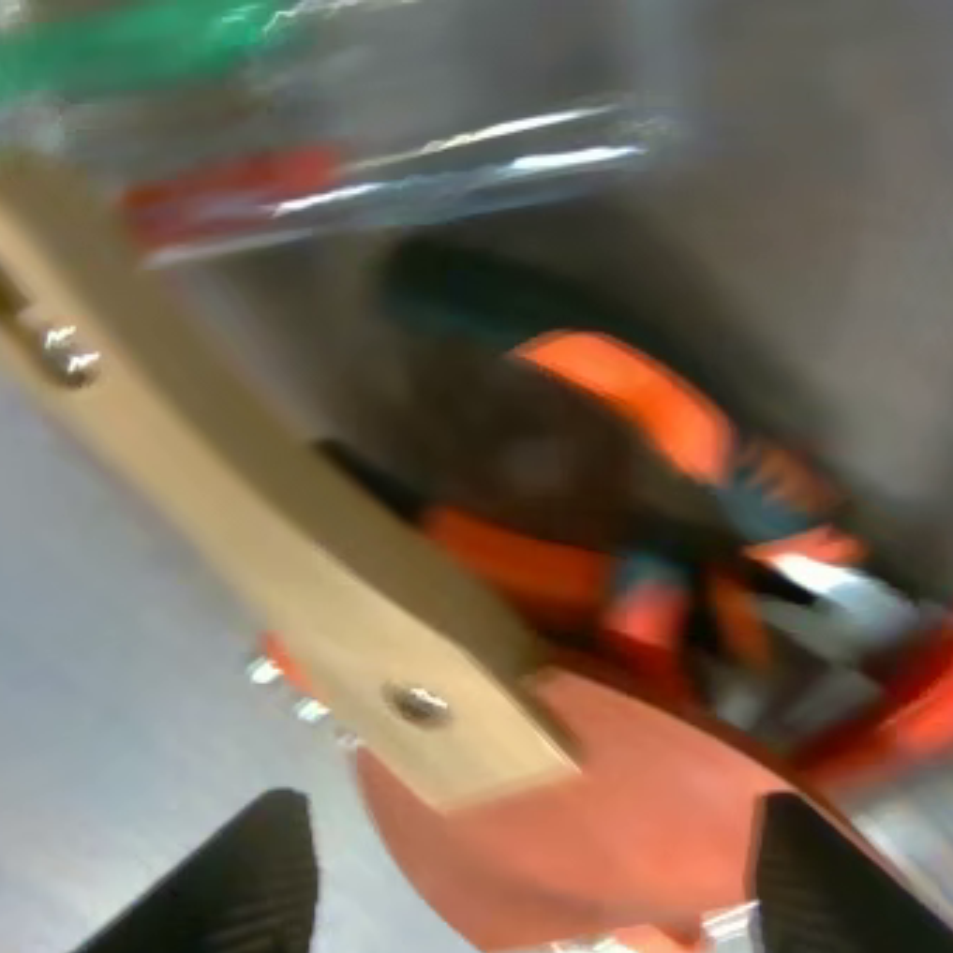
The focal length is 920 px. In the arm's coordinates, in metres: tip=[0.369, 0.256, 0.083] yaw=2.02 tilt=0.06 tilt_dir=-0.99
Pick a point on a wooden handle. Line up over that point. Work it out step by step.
Wooden handle: at (414, 650)
Where the gripper would land: (558, 491)
Gap right in the image ≈ -0.020 m
Gap up in the image ≈ -0.006 m
Image right, in the arm's axes = (cos(yaw), sin(yaw)) = (cos(2.02), sin(2.02)) = (-0.434, 0.901)
Image up, in the arm's axes = (-sin(yaw), cos(yaw)) = (-0.901, -0.434)
Move = gap right × image right + gap up × image up = -0.020 × (-0.434, 0.901) + (-0.006) × (-0.901, -0.434) = (0.014, -0.015) m
Target = tip + move = (0.369, 0.256) + (0.014, -0.015) = (0.383, 0.241) m
Length of the move = √(0.014² + (-0.015)²) = 0.021 m
Lined up already (within 0.02 m)? 0.021 ≥ 0.02, so no
